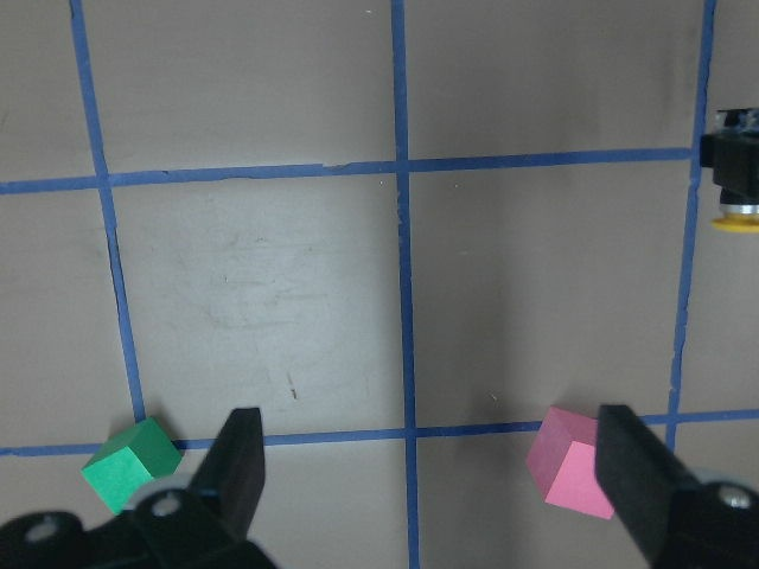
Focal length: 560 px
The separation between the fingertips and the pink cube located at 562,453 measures 34 centimetres.
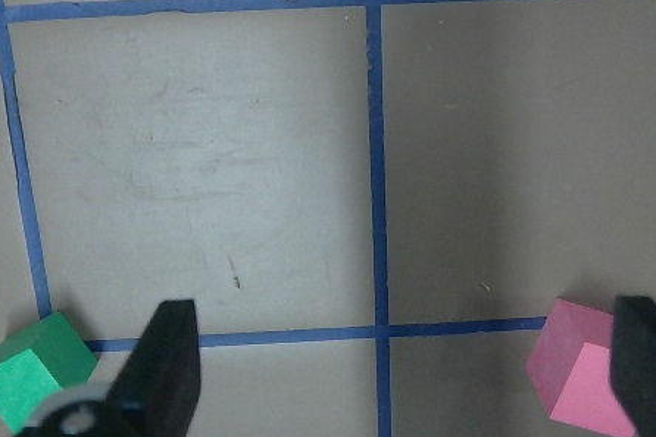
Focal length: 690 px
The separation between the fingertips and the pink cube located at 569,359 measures 34 centimetres.
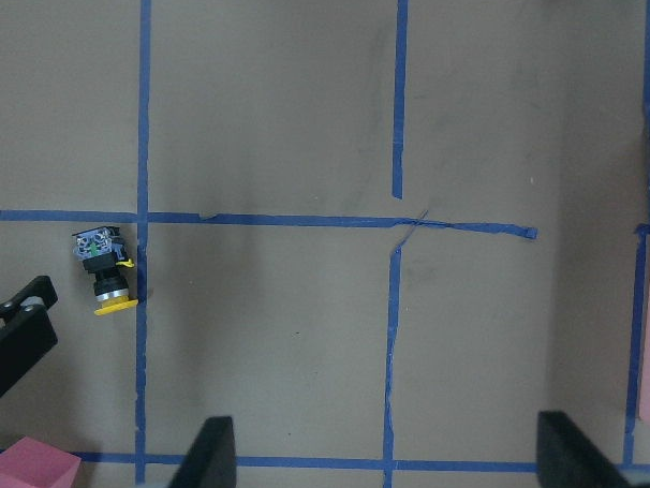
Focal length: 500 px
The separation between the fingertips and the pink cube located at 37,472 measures 43 centimetres.
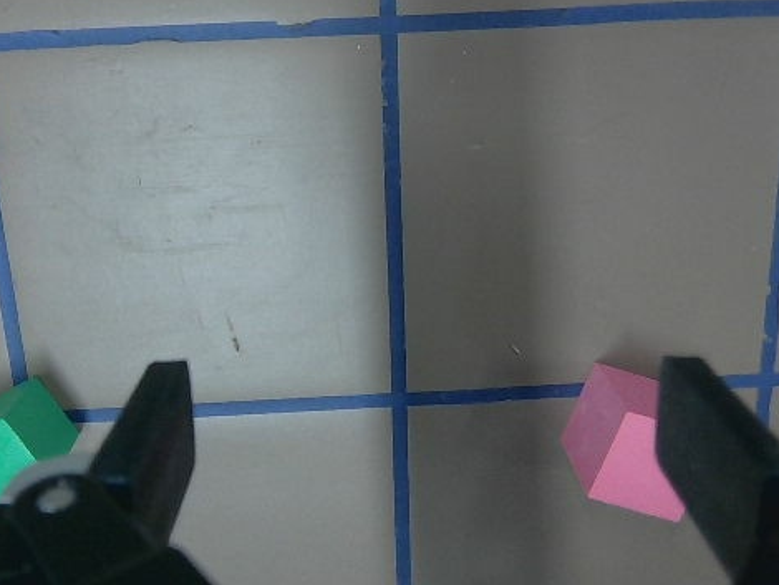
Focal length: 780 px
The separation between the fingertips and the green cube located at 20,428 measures 38 centimetres.
